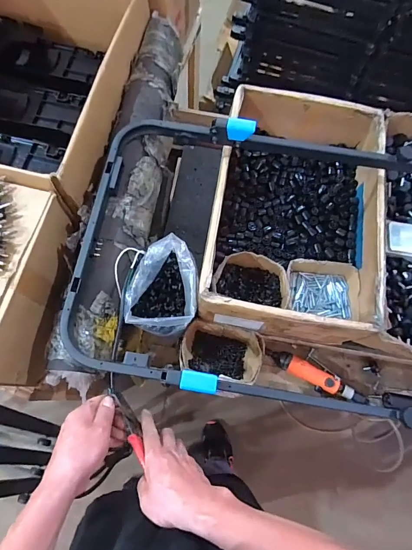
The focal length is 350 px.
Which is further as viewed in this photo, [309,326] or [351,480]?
[351,480]

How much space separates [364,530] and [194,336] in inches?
41.13

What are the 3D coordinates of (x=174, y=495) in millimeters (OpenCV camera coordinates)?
(-40, 276, 435)

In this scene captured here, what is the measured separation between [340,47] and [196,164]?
1.248 m

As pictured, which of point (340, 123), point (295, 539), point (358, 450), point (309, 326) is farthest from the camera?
point (358, 450)

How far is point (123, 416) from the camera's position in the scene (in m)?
0.531

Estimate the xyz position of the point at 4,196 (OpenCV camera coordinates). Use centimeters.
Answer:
(-35.5, -13.9, 60.8)

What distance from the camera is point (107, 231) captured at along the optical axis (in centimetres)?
65.5

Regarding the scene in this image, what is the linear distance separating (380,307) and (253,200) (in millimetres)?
403

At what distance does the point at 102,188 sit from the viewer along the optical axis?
639 millimetres

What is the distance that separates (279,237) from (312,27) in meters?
1.445

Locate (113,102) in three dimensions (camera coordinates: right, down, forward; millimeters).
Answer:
(-205, -381, 764)

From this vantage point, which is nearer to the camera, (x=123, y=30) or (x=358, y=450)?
(x=123, y=30)

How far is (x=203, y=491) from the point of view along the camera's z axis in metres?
0.436

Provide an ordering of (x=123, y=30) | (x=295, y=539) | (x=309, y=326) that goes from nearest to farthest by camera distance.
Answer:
(x=295, y=539), (x=309, y=326), (x=123, y=30)

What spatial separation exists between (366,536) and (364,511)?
8.0 centimetres

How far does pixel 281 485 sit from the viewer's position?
4.267ft

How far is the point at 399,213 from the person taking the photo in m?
0.871

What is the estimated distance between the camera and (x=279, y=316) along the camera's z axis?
635 millimetres

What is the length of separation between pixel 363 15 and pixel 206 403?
181.4cm

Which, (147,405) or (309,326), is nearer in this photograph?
(309,326)

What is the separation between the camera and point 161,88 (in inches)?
31.06

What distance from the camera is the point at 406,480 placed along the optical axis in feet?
3.930
